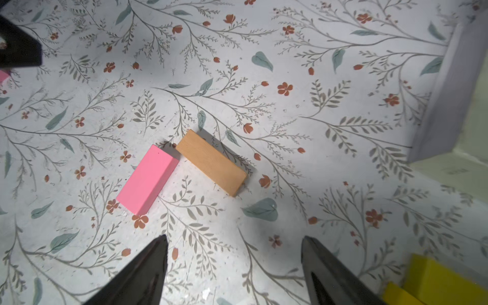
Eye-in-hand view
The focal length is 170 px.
How far past the fingertips, in the pointing direction, is the pink block near (139, 192)? Answer in mm.
~66 mm
Figure out the three-component gripper-frame offset to the yellow block near (436, 285). Answer in mm.
140 mm to the right; 46 mm down; 7 mm forward
how far is the pink block near (139, 192) off the gripper centerline, left or right? Answer in mm.
94 mm to the left
